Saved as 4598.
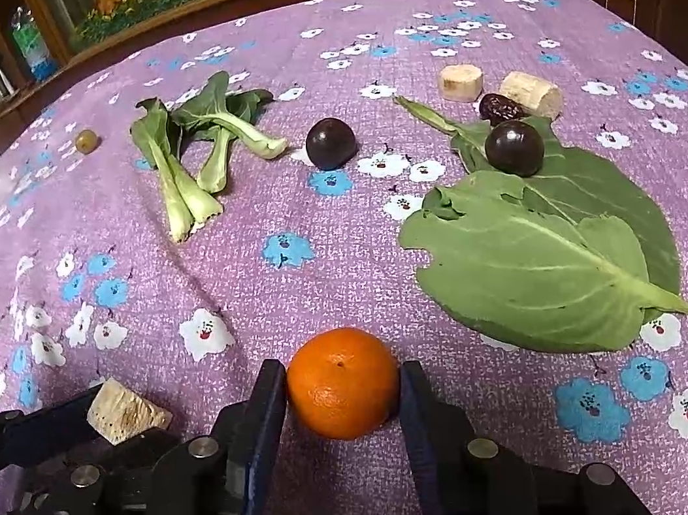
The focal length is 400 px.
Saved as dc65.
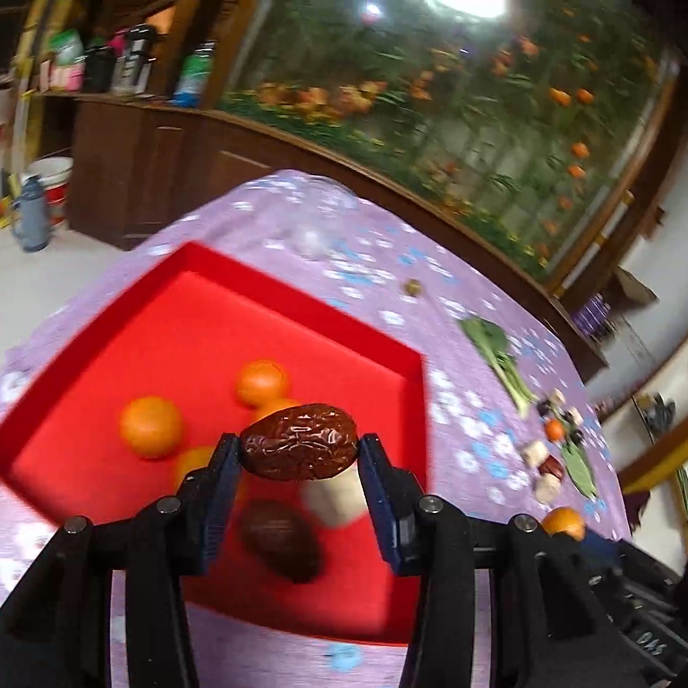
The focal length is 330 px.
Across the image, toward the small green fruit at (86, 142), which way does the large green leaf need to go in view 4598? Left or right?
Left.
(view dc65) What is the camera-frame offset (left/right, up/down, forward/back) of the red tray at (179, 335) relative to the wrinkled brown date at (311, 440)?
Left: 9.3 cm / up: 4.4 cm / forward: 11.7 cm.
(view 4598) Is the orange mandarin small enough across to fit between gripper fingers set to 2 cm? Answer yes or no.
No.
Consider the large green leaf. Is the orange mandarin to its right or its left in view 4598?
Left.
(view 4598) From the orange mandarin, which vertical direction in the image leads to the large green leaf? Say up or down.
Up.
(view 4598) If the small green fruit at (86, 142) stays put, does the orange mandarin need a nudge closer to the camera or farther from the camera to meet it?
Farther.
